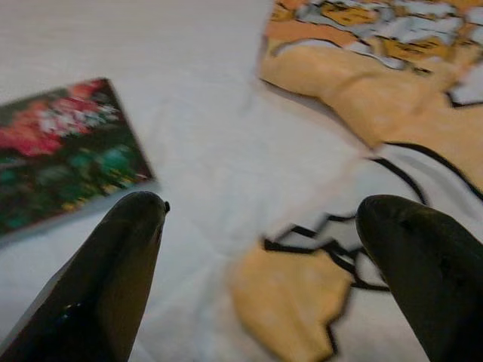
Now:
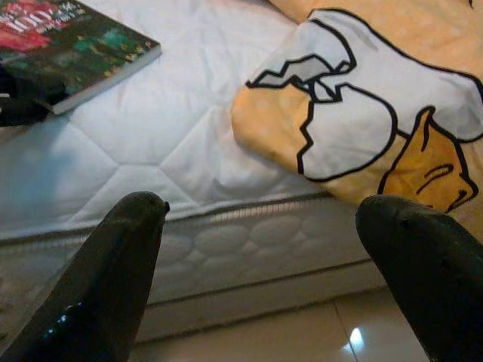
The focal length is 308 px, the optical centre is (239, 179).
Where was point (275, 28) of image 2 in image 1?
[332, 150]
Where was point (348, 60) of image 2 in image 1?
hidden
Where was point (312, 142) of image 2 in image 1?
[337, 352]
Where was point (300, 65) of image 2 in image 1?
[345, 226]
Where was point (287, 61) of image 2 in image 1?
[328, 216]
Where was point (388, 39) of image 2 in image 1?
out of view
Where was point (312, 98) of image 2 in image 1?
[351, 279]
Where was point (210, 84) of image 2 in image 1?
[225, 224]
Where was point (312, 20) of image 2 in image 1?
[377, 160]
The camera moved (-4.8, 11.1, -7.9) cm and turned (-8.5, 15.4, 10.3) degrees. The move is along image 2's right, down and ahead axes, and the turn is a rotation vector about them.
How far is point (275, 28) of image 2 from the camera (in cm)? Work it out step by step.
Same point in image 1: (332, 150)
Lens distortion: small
With the camera's turn undone = (332, 150) rotated by (8.5, -15.4, -10.3) degrees = (238, 96)
Disparity in y = 96 - 28 = 68 px
Pixels from centre = 96 - 179 = -83 px
Depth = (focal length * move down - pixels from centre * move ahead) / disparity = (308 * 11.1 - (-83) * (-7.9)) / 68 = (3418.8 - 655.7) / 68 = 2763.1 / 68 = 40.6 cm
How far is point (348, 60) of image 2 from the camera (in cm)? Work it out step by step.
Same point in image 1: hidden, so can't triangulate
Depth ~ 33.6 cm
